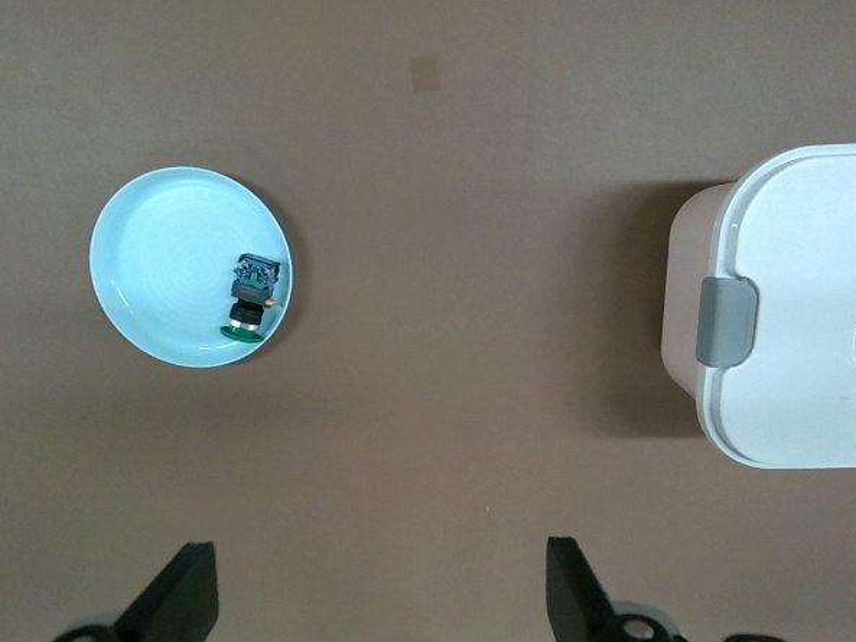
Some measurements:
Using the gripper's own axes, the move from the fingertips to the light blue plate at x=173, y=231 is 8.6 inches to the left, 5.1 inches up and 14.4 inches forward.
